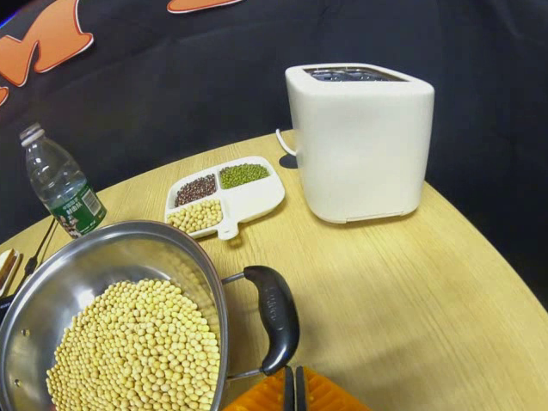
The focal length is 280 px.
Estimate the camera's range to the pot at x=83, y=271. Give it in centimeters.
25 centimetres

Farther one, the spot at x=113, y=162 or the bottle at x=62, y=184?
the spot at x=113, y=162

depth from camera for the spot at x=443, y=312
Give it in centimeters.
17 centimetres

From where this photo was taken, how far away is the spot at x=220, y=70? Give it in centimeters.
52 centimetres

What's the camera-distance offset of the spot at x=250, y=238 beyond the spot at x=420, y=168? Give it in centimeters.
6 centimetres

